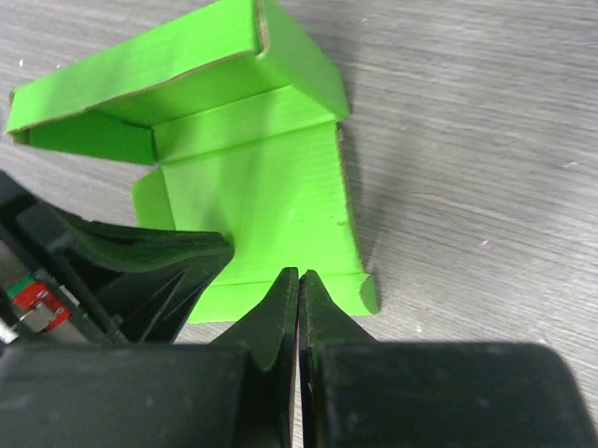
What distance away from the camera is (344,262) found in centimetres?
21.3

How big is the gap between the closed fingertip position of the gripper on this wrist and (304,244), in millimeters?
73

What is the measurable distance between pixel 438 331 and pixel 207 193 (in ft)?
0.491

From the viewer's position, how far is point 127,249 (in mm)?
168

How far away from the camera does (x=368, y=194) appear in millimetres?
205

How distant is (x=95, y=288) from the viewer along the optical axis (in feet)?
0.496

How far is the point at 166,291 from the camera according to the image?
197 millimetres

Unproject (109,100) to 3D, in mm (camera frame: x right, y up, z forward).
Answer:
(-73, 48, 157)

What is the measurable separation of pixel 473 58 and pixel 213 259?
0.161m

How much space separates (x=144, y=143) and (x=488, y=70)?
18.8cm

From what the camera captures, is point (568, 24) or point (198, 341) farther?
point (198, 341)

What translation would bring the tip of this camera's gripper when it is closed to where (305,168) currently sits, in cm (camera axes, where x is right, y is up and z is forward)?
(0.4, 4.9, 6.5)

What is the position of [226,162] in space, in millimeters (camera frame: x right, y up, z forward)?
(-41, 35, 233)

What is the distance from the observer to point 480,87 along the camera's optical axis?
17.7cm

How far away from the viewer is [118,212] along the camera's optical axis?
273 millimetres

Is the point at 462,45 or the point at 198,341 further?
the point at 198,341

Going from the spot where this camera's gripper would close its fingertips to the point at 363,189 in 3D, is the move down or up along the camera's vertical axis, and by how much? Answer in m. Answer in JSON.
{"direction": "up", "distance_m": 0.038}

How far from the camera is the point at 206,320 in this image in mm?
257

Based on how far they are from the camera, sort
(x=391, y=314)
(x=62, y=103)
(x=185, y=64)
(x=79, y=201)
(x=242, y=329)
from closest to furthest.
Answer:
(x=242, y=329), (x=185, y=64), (x=62, y=103), (x=391, y=314), (x=79, y=201)

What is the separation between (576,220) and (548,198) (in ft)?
0.048

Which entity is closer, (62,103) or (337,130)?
(62,103)

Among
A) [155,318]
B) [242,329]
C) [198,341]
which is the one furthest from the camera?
[198,341]

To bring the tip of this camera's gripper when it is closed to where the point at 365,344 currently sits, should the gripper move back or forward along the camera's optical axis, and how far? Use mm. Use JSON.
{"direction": "back", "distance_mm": 115}

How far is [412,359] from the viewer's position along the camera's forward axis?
3.3 cm

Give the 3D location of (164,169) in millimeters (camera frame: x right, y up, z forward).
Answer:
(-83, 34, 251)

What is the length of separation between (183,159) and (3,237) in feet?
0.421

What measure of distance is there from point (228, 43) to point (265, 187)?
97 millimetres
